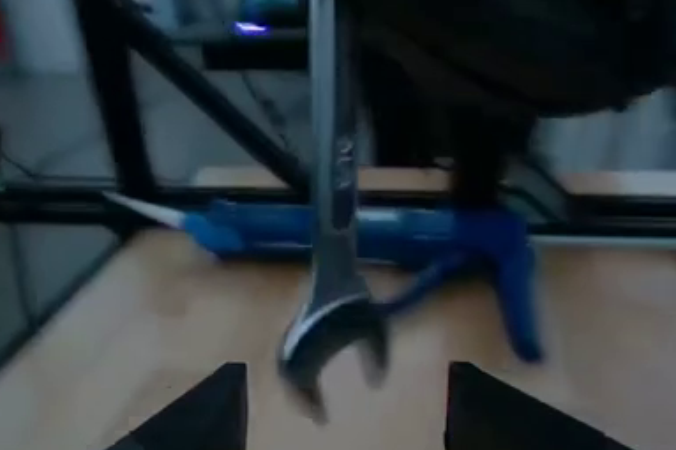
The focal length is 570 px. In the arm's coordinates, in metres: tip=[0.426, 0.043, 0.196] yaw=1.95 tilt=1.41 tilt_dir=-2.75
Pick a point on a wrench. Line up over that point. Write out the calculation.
Wrench: pixel (341, 318)
Where the gripper would land: below the picture
Gap right in the picture ≈ 0.002 m
Gap up in the picture ≈ 0.012 m
Picture right, in the arm's axes = (cos(yaw), sin(yaw)) = (cos(1.95), sin(1.95)) = (-0.370, 0.929)
Picture up, in the arm's axes = (-sin(yaw), cos(yaw)) = (-0.929, -0.370)
Move = gap right × picture right + gap up × picture up = 0.002 × (-0.370, 0.929) + 0.012 × (-0.929, -0.370) = (-0.012, -0.003) m
Goal = tip + move = (0.426, 0.043) + (-0.012, -0.003) = (0.414, 0.040) m
Length of the move = √((-0.012)² + (-0.003)²) = 0.012 m
Lined up already (within 0.02 m)? 0.012 < 0.02, so yes
